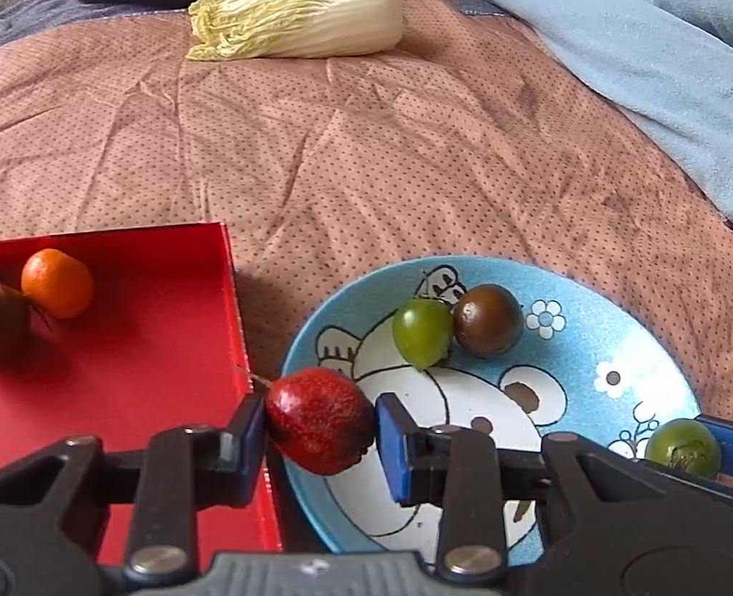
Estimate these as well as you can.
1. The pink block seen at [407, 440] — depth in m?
not in this picture
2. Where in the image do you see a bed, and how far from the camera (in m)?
[382, 156], 0.367 meters
